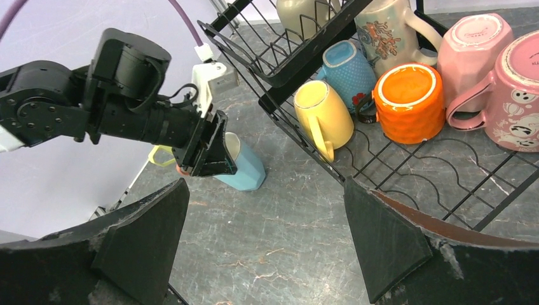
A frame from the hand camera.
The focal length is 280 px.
Which horizontal direction in the frame should the gripper slide to get away from the rack near 416,171?
left
left or right: which way does the pink cup near 478,37 go to reach the pale blue cup near 246,180?
left
Look at the pale blue cup near 246,180. Is the pink cup near 478,37 farther from the camera than that, or closer?
closer
